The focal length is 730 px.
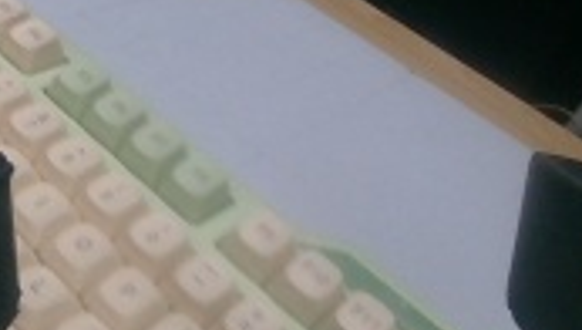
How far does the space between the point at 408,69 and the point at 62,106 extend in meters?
0.24

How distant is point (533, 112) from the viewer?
487mm

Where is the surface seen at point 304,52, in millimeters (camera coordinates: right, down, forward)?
(6, -61, 402)

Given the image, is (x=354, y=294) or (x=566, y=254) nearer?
(x=566, y=254)

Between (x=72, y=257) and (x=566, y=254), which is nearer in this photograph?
(x=566, y=254)

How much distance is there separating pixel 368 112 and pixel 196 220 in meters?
0.17

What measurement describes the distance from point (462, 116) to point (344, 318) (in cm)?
23.0

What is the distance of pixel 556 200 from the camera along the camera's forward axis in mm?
93

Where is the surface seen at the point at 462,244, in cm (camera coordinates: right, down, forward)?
(7.2, 3.4, 32.0)

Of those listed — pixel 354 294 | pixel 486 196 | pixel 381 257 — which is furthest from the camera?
pixel 486 196

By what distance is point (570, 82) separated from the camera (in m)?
1.65

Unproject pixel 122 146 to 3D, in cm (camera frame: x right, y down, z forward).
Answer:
(-5.5, -0.6, 23.0)

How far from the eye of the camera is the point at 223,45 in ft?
1.23

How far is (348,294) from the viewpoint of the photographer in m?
0.22

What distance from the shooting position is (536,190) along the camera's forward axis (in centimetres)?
9.7

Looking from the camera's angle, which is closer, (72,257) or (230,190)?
(72,257)

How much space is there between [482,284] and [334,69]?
148 millimetres

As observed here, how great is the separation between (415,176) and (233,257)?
154mm

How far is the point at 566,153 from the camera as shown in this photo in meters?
0.44

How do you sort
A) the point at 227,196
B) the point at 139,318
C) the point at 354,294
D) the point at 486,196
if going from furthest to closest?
the point at 486,196 > the point at 227,196 > the point at 354,294 > the point at 139,318

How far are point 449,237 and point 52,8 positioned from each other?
213mm

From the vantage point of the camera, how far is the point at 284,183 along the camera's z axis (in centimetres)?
30.5

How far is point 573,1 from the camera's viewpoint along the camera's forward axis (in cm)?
160.7
